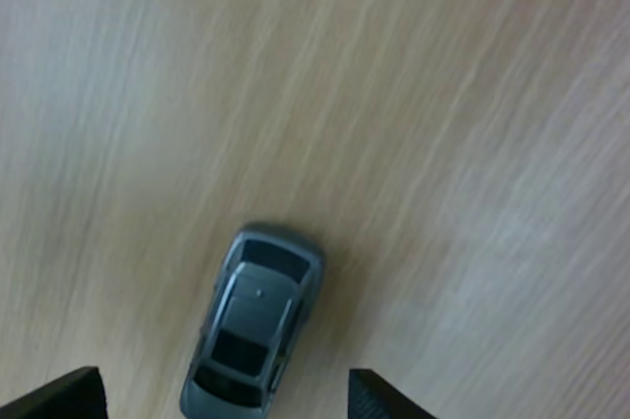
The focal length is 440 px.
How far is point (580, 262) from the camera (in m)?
0.12
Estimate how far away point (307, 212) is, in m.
0.12
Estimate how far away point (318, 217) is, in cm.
12.4
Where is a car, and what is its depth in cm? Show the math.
Pixel: (269, 280)
Endpoints: (206, 315), (292, 349)
Size in the image = √((292 − 206)² + (349 − 315)²) = 92 px
Real size ≈ 2.5 cm
Depth = focal length × real size / size in the image = 440 × 2.5 / 92 = 12.0 cm
